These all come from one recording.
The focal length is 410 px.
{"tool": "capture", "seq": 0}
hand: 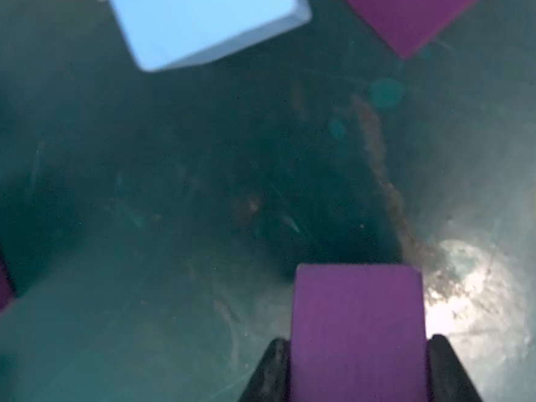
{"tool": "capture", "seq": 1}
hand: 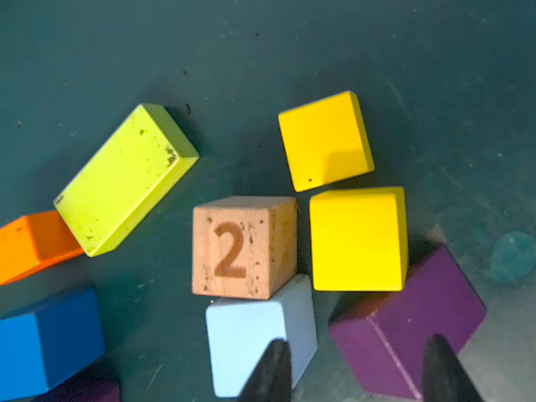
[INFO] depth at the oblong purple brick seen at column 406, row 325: 13.7 centimeters
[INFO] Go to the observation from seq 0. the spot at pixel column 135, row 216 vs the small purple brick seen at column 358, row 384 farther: the spot at pixel column 135, row 216
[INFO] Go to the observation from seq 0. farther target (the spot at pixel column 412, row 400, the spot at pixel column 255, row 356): the spot at pixel column 255, row 356
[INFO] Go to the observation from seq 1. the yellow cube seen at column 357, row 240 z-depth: 13.6 centimeters
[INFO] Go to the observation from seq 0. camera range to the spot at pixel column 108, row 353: 13.0 centimeters
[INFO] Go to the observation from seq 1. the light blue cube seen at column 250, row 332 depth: 15.2 centimeters
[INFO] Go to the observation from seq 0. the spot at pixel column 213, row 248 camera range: 11.5 centimeters
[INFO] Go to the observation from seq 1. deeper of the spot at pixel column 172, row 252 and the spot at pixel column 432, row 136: the spot at pixel column 172, row 252
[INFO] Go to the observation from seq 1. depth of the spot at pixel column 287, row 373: 10.1 centimeters
